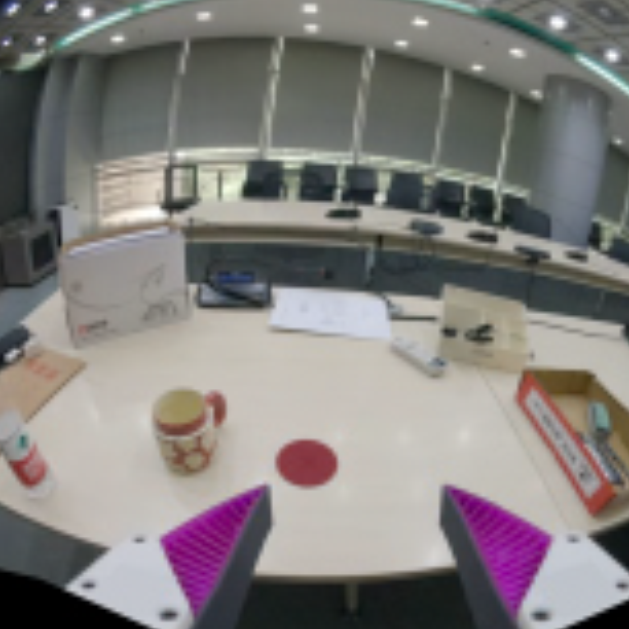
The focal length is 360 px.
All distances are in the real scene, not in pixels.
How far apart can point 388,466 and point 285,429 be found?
0.17m

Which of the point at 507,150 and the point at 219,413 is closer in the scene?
the point at 219,413

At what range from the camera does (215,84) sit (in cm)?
426.6

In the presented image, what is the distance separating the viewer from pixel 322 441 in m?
0.53

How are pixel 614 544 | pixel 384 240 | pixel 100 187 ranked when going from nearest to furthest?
pixel 614 544 → pixel 384 240 → pixel 100 187

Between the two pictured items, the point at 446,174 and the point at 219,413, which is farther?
the point at 446,174

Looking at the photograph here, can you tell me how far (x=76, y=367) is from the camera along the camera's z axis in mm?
642

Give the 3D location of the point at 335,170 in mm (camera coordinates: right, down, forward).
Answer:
(238, -2029, 4763)

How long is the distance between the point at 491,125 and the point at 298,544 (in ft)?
22.08

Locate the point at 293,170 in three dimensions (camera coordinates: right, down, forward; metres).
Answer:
(-0.350, -2.143, 5.044)

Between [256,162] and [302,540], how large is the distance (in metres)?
4.86

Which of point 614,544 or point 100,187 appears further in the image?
point 100,187

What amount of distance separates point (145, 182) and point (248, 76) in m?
2.13

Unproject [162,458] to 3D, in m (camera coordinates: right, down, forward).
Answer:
(-0.223, 0.195, 0.449)

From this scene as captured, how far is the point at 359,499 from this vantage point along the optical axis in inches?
16.95

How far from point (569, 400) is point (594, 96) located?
4666 millimetres

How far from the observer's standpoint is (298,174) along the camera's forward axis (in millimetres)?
4975

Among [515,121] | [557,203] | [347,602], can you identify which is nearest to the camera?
[347,602]

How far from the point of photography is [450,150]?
5.27m

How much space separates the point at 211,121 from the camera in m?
4.52

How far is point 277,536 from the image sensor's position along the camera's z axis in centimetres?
37.4

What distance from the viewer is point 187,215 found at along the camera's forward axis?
6.990ft

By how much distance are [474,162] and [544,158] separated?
6.200 ft
